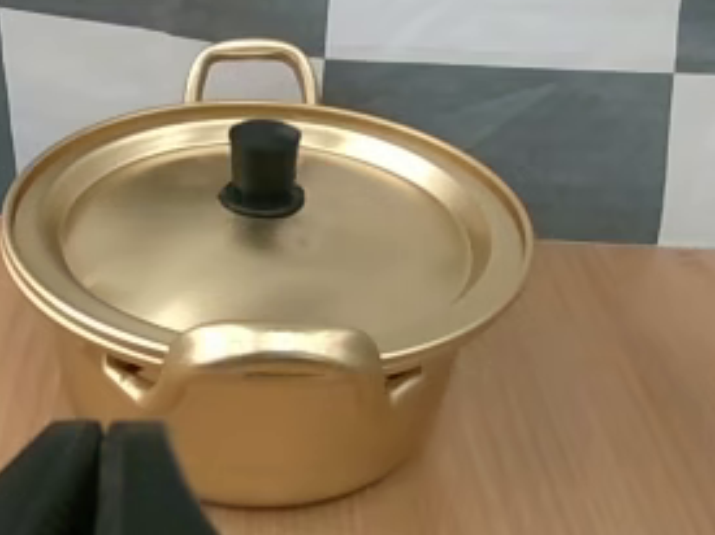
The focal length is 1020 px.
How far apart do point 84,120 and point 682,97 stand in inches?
10.80

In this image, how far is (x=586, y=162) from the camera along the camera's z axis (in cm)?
47.0

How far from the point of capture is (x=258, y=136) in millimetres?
317

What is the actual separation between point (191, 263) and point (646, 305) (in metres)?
0.217

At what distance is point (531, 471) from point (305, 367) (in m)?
0.115

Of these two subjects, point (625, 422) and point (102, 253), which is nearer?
point (102, 253)

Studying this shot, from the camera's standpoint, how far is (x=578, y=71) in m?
0.459

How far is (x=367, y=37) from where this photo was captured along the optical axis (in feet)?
1.436

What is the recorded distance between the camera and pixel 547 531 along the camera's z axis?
323 mm

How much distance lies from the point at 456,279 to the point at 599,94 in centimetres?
18.6

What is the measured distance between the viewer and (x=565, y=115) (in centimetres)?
46.3

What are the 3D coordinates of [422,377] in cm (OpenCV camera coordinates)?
(1.7, 3.1, 29.1)

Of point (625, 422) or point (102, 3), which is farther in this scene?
point (102, 3)

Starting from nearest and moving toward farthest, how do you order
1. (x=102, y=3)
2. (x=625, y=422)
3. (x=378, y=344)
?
1. (x=378, y=344)
2. (x=625, y=422)
3. (x=102, y=3)

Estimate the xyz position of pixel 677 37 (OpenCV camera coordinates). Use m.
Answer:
(0.139, -0.102, 0.460)

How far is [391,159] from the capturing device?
0.383 m

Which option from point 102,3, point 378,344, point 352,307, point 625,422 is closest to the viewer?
point 378,344

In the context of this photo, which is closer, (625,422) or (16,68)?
(625,422)

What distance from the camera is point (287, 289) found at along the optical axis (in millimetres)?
296

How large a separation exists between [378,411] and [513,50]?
22.2cm

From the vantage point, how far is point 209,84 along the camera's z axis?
43.7 centimetres

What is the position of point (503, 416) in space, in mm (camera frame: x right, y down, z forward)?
(49, 52, 366)

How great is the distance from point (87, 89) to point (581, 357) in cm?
25.0
